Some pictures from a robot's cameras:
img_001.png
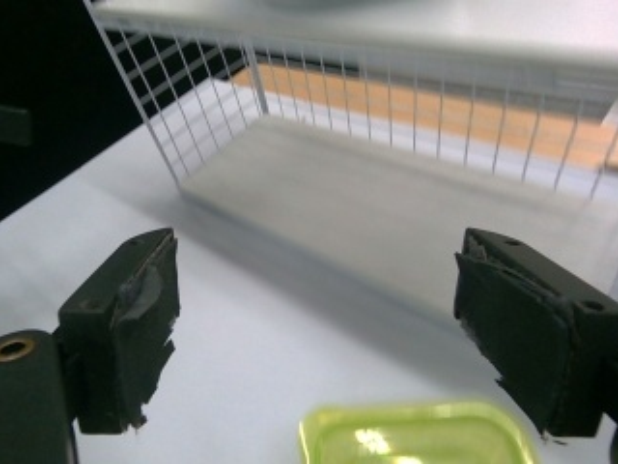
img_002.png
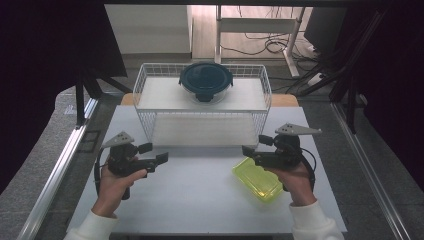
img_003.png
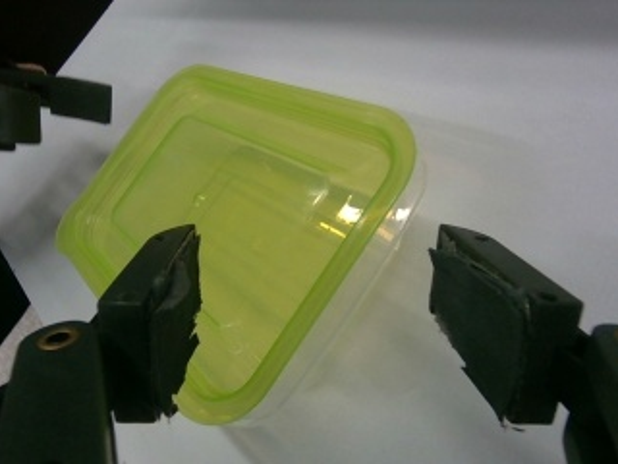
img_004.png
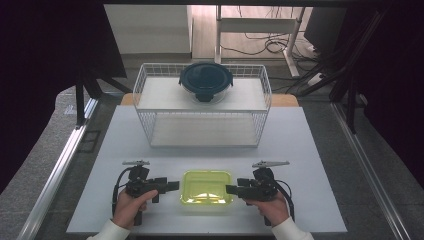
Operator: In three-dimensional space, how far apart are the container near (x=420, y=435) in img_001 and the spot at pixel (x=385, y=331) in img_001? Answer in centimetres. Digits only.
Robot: 10.1
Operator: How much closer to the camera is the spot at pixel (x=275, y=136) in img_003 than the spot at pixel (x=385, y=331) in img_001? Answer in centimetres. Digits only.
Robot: 8.5
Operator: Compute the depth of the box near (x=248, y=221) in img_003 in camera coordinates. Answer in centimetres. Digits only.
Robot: 21.1
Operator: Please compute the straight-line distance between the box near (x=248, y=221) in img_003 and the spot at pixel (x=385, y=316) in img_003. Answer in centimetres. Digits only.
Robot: 8.7
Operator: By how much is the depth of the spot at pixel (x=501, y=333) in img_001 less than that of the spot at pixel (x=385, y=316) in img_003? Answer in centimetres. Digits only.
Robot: 7.6
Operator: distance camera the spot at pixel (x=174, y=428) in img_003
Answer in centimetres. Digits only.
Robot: 17.9
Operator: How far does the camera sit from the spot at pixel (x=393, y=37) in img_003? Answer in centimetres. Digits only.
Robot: 21.9
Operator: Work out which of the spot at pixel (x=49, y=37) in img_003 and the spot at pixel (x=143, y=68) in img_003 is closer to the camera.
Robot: spot at pixel (x=143, y=68) in img_003
